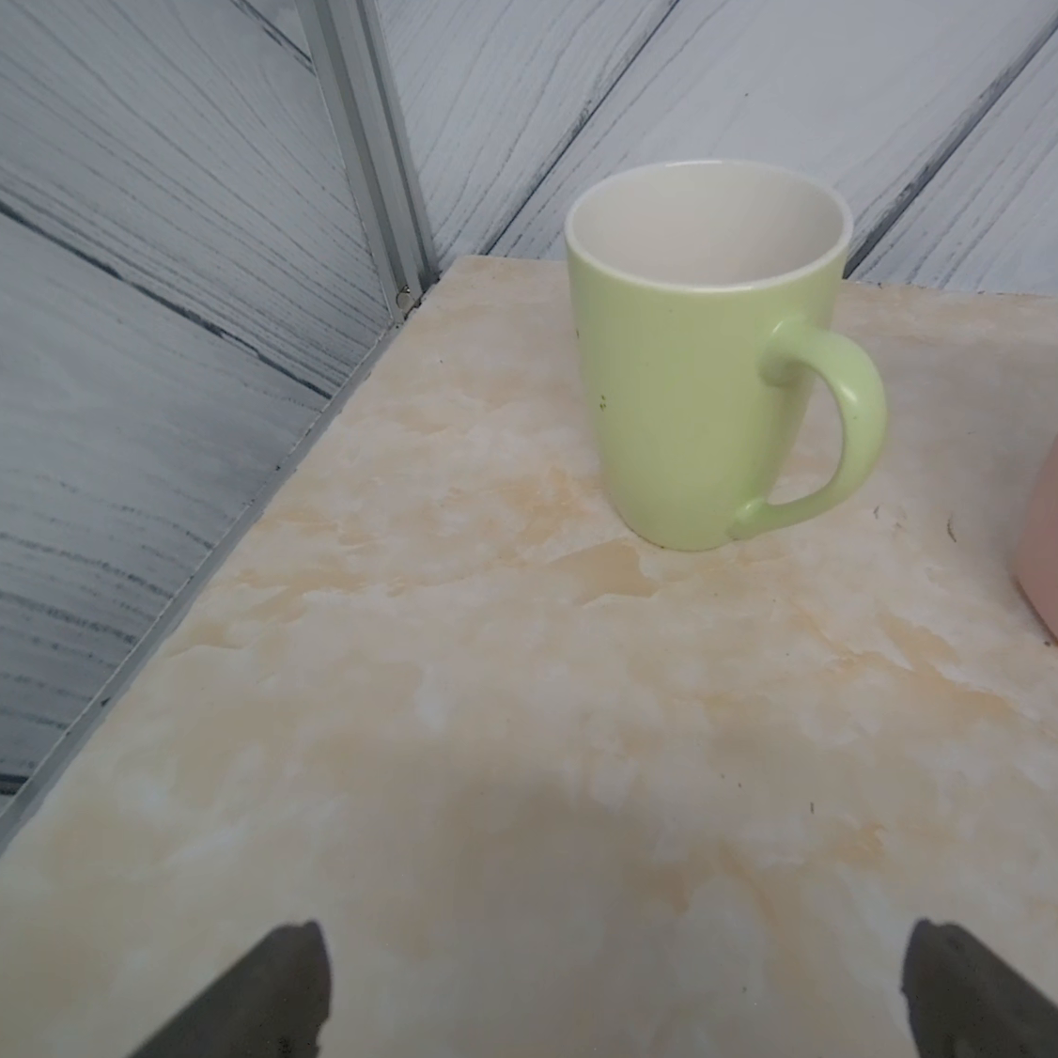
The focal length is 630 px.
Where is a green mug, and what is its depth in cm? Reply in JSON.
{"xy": [697, 377], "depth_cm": 17.1}
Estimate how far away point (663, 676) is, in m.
0.203
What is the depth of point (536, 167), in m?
0.342
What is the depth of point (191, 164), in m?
0.277
